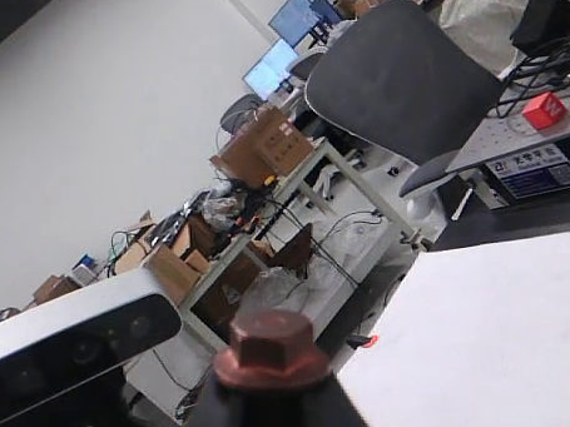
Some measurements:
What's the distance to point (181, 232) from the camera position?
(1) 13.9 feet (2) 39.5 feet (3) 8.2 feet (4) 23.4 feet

(3) 8.2 feet

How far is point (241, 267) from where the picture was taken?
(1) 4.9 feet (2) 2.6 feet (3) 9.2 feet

(3) 9.2 feet

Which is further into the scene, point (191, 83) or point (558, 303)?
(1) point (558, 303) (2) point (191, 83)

(2) point (191, 83)

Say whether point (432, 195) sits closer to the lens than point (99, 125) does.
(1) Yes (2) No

(1) Yes

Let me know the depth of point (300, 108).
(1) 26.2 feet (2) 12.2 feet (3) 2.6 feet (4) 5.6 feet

(2) 12.2 feet

